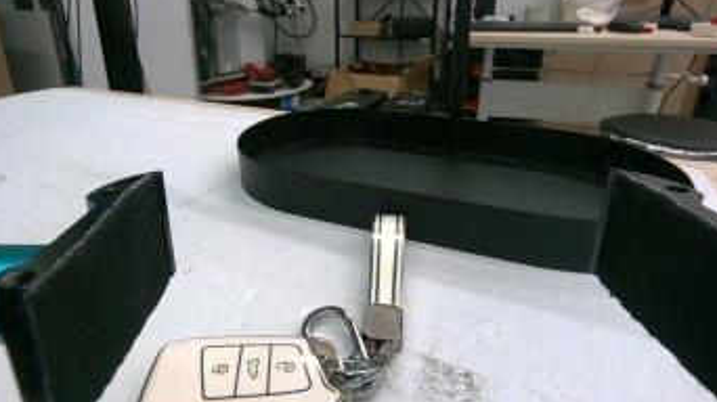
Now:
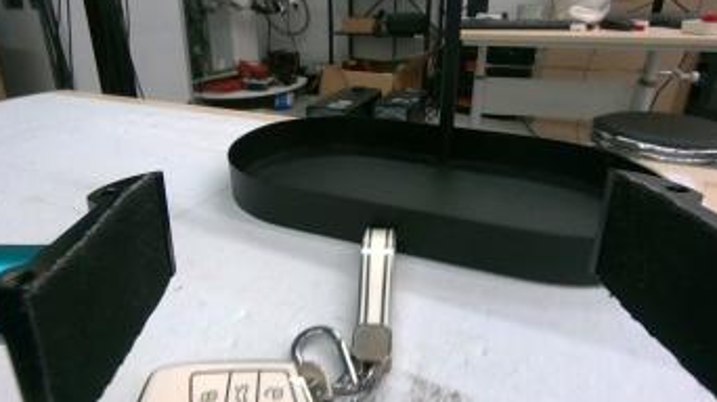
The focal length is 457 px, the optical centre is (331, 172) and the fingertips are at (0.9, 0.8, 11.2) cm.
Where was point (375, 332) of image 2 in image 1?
[386, 310]
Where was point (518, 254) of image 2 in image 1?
[530, 239]
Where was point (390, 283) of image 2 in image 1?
[401, 266]
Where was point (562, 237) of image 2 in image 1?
[574, 221]
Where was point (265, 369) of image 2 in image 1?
[276, 344]
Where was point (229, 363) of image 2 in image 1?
[240, 338]
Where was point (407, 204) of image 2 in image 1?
[417, 190]
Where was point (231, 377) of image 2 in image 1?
[242, 351]
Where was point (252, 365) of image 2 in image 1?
[263, 340]
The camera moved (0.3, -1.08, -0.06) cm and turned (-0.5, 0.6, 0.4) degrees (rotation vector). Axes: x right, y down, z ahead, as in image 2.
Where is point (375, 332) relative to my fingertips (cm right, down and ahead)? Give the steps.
Same point in image 1: (386, 310)
Lens distortion: small
Corrected for the turn = (386, 310) rotated by (0.5, -0.6, -0.4) degrees = (382, 305)
Shift in y = 305 − 332 = -27 px
Pixels from centre = 305 − 172 = 133 px
Depth = (focal length × move down − pixels from centre × move ahead) / shift = (457 × (-1.08) − 133 × (-0.06)) / (-27) = (-493.56 − (-7.98)) / (-27) = -485.58 / (-27) = 18.0 cm
Right of the camera = (x − centre x) × depth / focal length = (375 − 331) × 18.0 / 457 = 1.7 cm
Down from the camera = (y − centre y) × depth / focal length = (332 − 172) × 18.0 / 457 = 6.3 cm
Offset = (right, down, depth) − fingertips = (1.7, 6.3, 18.0) − (0.9, 0.8, 11.2) = (0.8, 5.5, 6.8) cm
Between the fingers? no
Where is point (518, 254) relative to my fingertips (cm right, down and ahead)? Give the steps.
Same point in image 1: (530, 239)
Lens distortion: small
Corrected for the turn = (530, 239) rotated by (0.5, -0.6, -0.4) degrees = (525, 233)
Shift in y = 233 − 254 = -21 px
Pixels from centre = 233 − 172 = 61 px
Depth = (focal length × move down − pixels from centre × move ahead) / shift = (457 × (-1.08) − 61 × (-0.06)) / (-21) = (-493.56 − (-3.66)) / (-21) = -489.9 / (-21) = 23.3 cm
Right of the camera = (x − centre x) × depth / focal length = (518 − 331) × 23.3 / 457 = 9.5 cm
Down from the camera = (y − centre y) × depth / focal length = (254 − 172) × 23.3 / 457 = 4.2 cm
Offset = (right, down, depth) − fingertips = (9.5, 4.2, 23.3) − (0.9, 0.8, 11.2) = (8.6, 3.4, 12.1) cm
Between the fingers? no
